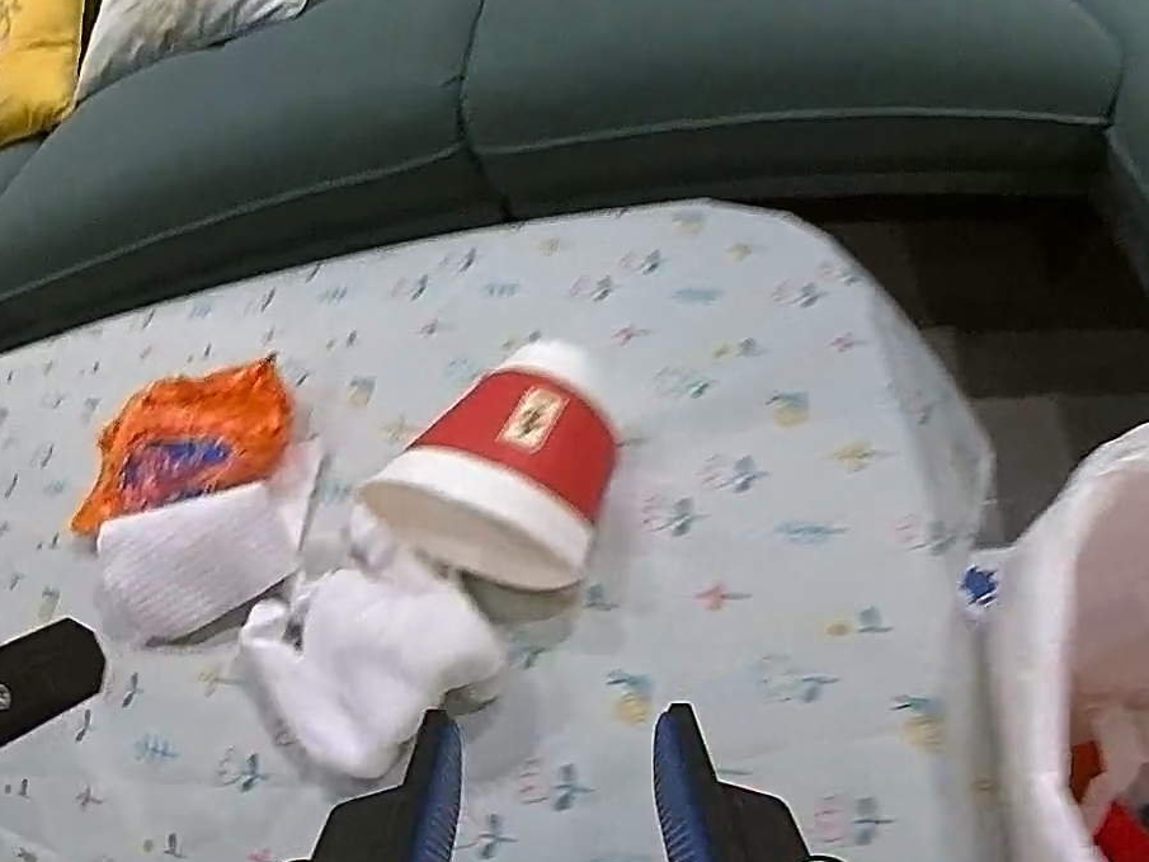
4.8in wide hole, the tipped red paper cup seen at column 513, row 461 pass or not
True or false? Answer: true
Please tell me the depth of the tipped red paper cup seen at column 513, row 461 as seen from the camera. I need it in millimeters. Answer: 271mm
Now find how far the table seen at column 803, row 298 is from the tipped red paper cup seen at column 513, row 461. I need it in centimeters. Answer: 17.1cm
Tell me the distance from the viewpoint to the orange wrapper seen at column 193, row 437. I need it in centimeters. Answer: 36.1cm
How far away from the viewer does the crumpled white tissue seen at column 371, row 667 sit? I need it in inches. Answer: 10.2in
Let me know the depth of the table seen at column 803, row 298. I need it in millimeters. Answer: 342mm
